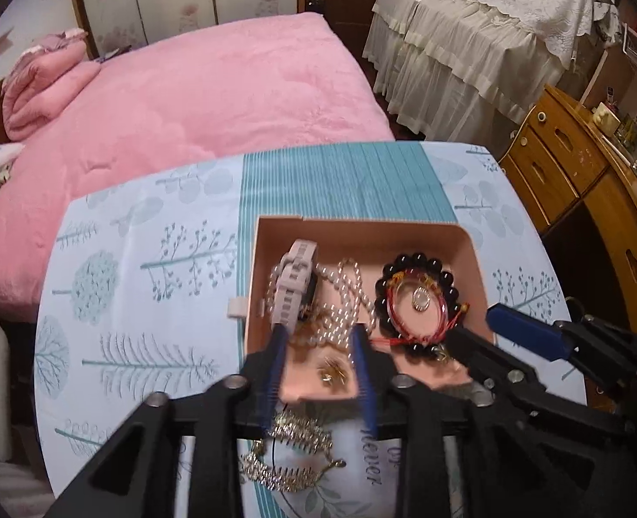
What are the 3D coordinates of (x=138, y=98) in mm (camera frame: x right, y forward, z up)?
(-619, 638, 548)

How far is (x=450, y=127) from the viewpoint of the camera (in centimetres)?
94.6

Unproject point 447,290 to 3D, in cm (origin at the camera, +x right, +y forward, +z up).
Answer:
(11.3, 21.4, -2.8)

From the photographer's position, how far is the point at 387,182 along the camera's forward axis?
0.929 feet

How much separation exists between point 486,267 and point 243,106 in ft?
2.011

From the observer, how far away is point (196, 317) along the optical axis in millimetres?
209

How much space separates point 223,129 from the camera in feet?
1.698

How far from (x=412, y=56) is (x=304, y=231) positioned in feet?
4.620

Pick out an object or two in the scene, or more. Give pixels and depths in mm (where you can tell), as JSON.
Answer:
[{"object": "pearl necklace", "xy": [343, 307]}, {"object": "pale watch", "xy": [295, 285], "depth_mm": 167}, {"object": "gold hair comb", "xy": [284, 454], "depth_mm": 161}, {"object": "pink bed", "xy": [176, 107], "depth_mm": 582}, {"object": "pink tray", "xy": [362, 230], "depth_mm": 211}]

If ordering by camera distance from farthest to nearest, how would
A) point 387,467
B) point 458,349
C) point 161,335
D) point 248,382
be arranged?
point 161,335 → point 387,467 → point 458,349 → point 248,382

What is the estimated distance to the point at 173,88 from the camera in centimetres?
64.4

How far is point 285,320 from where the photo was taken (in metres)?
0.165

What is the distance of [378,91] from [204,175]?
5.433 feet

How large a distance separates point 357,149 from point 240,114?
38.6 cm

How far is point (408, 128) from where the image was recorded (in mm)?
1309

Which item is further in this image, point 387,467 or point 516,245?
point 516,245

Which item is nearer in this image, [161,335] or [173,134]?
[161,335]

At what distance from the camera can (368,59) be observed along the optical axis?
1.757m
